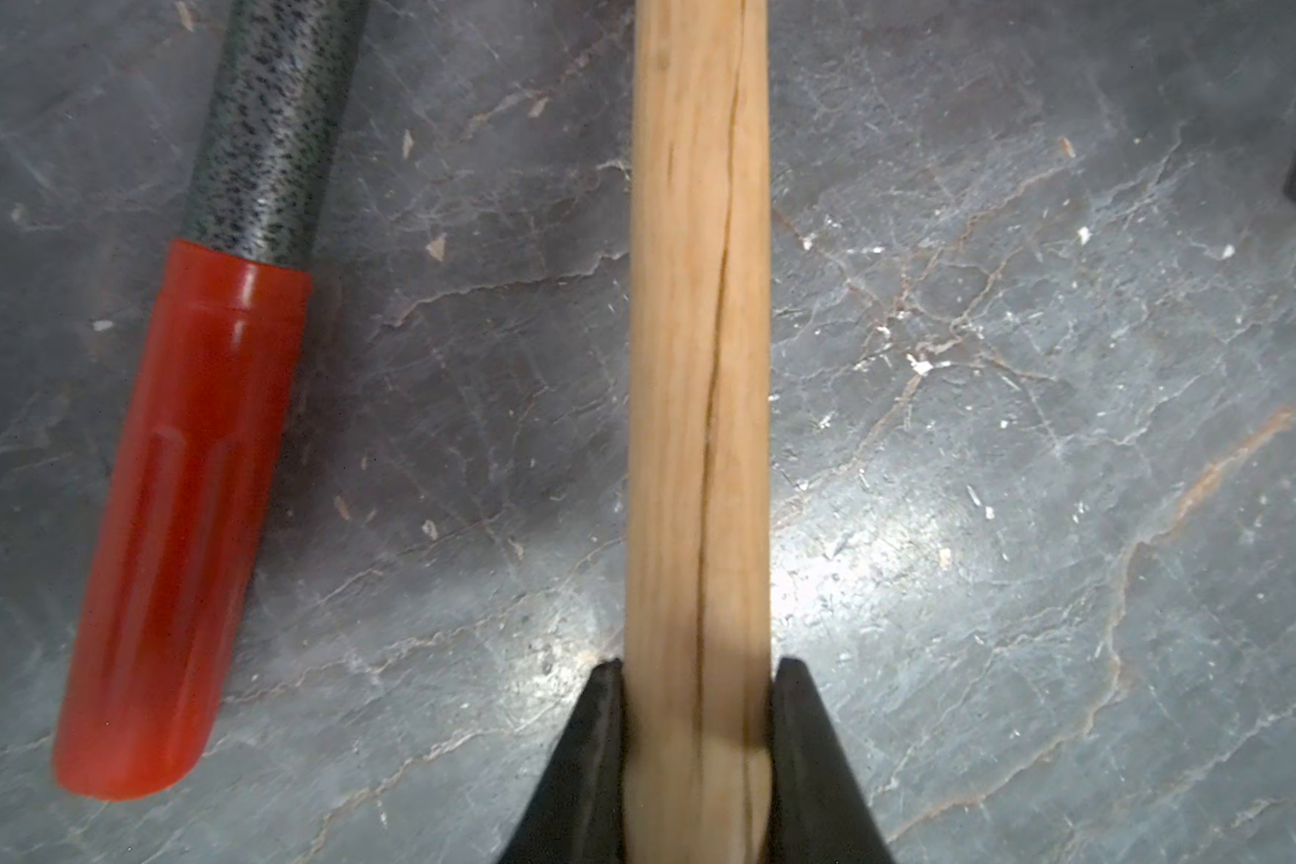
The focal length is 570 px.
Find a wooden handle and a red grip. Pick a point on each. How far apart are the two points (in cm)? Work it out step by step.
Wooden handle: at (699, 427), depth ≈ 8.8 cm
Red grip: at (197, 452), depth ≈ 11.7 cm
Difference across the image ≈ 10.3 cm
Depth difference = 11.7 - 8.8 = 2.9 cm
Straight-line distance = √(difference across the image² + depth difference²) = √(10.3² + 2.9²) = 10.7 cm
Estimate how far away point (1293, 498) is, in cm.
19.3
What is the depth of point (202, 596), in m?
0.12
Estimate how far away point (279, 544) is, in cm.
14.3
